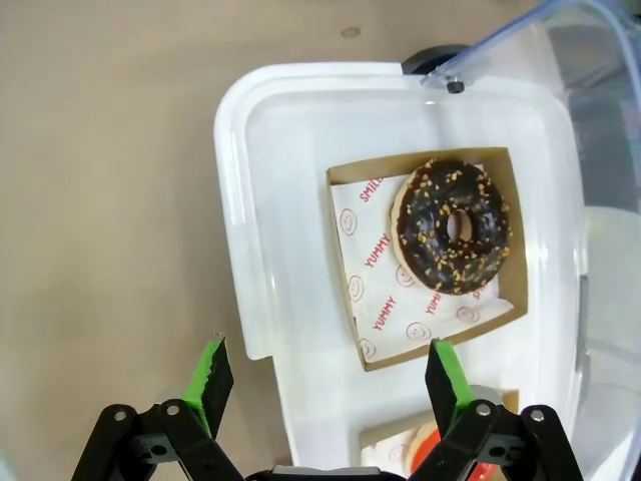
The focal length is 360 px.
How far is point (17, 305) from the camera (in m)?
0.198
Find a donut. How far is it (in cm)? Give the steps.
Location: (444, 189)
Edge pixels: (451, 159), (451, 294)
Size in pixels = 294 - 159 = 135 px
Real size ≈ 9.0 cm
Depth = focal length · real size / size in pixels = 360 · 9.0 / 135 = 24.0 cm
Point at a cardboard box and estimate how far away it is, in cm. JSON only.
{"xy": [495, 157], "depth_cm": 24.0}
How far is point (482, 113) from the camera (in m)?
0.263
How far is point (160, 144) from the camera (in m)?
0.219
